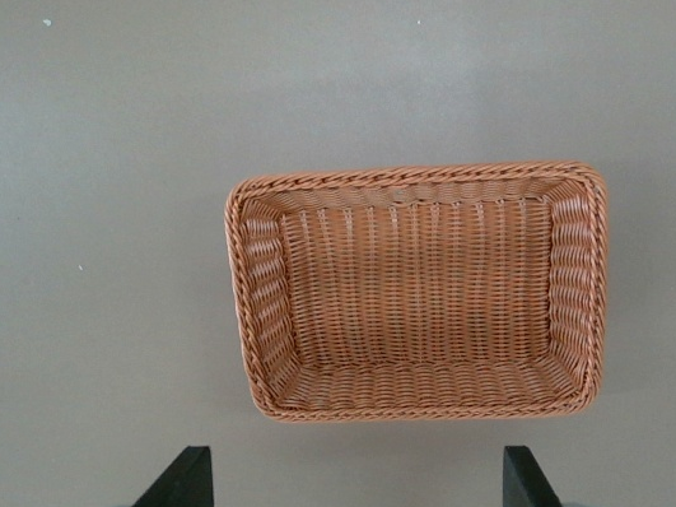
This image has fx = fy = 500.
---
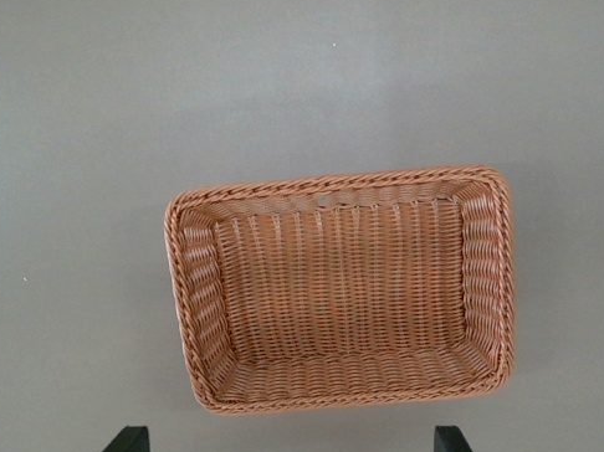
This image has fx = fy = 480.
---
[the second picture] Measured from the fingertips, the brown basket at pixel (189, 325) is 0.36 m away.
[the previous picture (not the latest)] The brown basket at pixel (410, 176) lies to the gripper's right.
